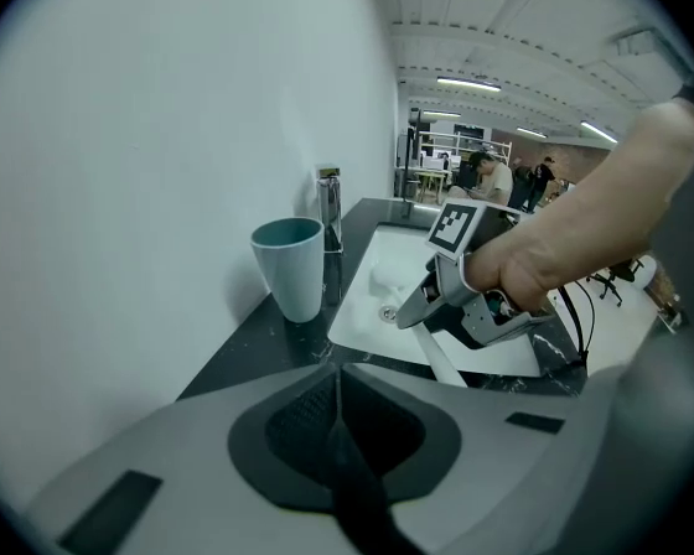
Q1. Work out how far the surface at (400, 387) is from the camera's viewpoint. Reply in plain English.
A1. It's about 76 mm away.

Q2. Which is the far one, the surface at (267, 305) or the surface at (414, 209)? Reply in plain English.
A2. The surface at (414, 209), by depth.

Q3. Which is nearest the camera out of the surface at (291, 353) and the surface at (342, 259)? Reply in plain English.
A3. the surface at (291, 353)

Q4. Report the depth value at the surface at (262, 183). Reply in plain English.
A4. 262 mm or so.

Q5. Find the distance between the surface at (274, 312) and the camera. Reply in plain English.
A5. Its depth is about 297 mm.

